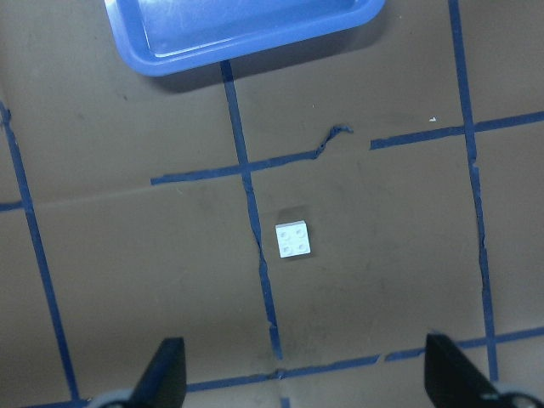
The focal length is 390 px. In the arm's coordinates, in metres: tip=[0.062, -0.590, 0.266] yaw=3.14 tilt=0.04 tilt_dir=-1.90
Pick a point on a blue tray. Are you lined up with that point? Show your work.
Blue tray: pixel (163, 37)
Spot straight below the gripper: (284, 246)
Offset right in the image ≈ -0.116 m
Offset up in the image ≈ 0.215 m
Image right, in the arm's axes = (cos(yaw), sin(yaw)) = (cos(3.14), sin(3.14)) = (-1.000, 0.002)
Image up, in the arm's axes = (-sin(yaw), cos(yaw)) = (-0.002, -1.000)
Move = offset right · image right + offset up · image up = -0.116 · (-1.000, 0.002) + 0.215 · (-0.002, -1.000) = (0.116, -0.215) m
Target = tip + move = (0.062, -0.590) + (0.116, -0.215) = (0.178, -0.805) m
Distance to move = √(0.116² + (-0.215)²) = 0.244 m
Lined up (within 0.02 m)? 0.244 ≥ 0.02, so no
